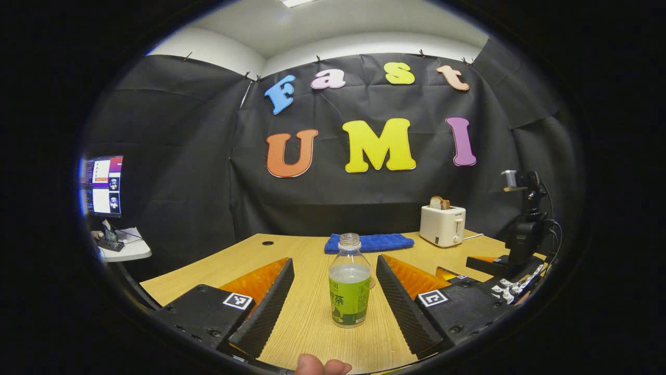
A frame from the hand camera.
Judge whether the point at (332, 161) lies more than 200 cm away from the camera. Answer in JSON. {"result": false}
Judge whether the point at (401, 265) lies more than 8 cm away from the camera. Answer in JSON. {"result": true}
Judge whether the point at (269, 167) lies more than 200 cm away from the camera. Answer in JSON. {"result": false}
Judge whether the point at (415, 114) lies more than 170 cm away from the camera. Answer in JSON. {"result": false}
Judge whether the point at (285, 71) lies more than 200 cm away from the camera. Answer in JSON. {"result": false}
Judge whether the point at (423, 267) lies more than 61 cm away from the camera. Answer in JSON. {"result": false}
